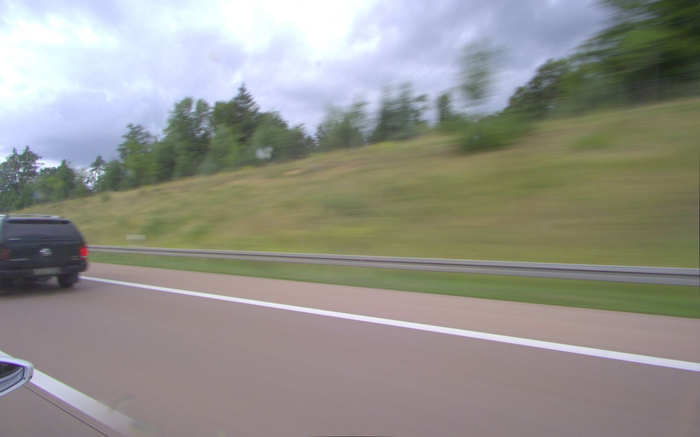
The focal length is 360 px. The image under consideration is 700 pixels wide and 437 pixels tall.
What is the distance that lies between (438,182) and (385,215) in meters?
3.59

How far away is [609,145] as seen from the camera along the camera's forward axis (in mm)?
17155

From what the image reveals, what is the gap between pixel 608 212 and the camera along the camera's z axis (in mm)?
12690

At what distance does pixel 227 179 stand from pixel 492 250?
1071 inches

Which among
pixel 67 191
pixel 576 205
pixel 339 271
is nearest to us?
pixel 339 271

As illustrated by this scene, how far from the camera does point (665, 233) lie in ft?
36.3

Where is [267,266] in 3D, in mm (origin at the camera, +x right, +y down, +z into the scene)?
(-3021, 1437, 12981)

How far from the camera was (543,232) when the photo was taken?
1266 cm

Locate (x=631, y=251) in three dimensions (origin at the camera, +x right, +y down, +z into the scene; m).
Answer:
(8.35, 0.75, 10.62)

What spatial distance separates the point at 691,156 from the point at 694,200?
3.42m

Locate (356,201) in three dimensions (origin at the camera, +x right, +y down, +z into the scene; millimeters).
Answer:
(291, -1169, 18065)

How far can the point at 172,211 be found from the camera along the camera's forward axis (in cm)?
2885

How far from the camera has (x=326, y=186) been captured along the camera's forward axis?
23616 millimetres

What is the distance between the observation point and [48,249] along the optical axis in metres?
7.38

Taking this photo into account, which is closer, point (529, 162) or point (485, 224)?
point (485, 224)

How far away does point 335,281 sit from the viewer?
10073 mm

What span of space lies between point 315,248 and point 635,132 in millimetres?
16464

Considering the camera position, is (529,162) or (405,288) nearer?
(405,288)

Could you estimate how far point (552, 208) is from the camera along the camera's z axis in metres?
14.0

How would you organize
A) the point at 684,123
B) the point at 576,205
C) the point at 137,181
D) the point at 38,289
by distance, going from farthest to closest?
the point at 137,181 > the point at 684,123 > the point at 576,205 > the point at 38,289

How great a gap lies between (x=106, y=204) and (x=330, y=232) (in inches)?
1372

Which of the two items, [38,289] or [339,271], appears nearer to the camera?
[38,289]

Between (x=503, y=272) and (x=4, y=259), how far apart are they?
10211 mm
